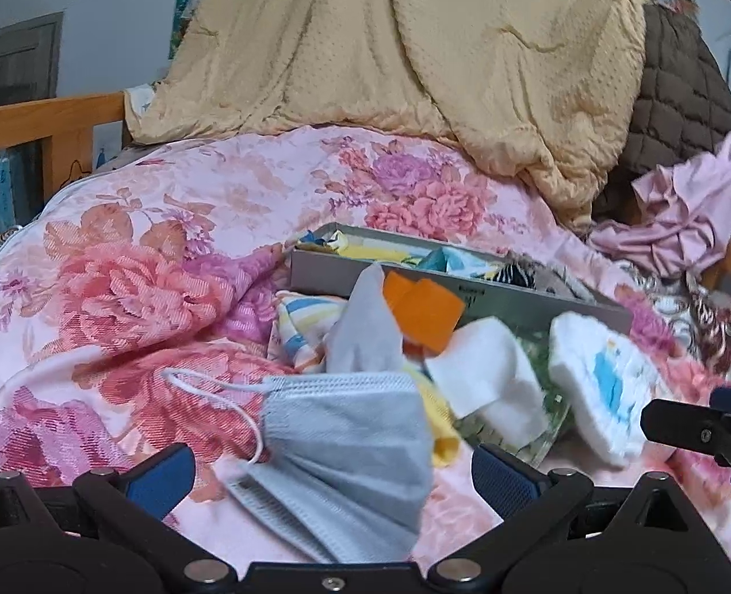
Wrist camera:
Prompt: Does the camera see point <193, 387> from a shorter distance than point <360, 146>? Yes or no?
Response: Yes.

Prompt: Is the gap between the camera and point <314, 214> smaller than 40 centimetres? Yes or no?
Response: No.

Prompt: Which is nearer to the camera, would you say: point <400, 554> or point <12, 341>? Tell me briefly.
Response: Point <400, 554>, by the look of it.

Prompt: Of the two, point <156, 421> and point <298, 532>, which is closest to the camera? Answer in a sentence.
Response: Point <298, 532> is closer.

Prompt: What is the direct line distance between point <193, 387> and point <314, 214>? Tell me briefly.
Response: 43.3 centimetres

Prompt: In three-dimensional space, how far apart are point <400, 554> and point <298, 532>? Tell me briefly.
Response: Straight line: 4.6 centimetres.

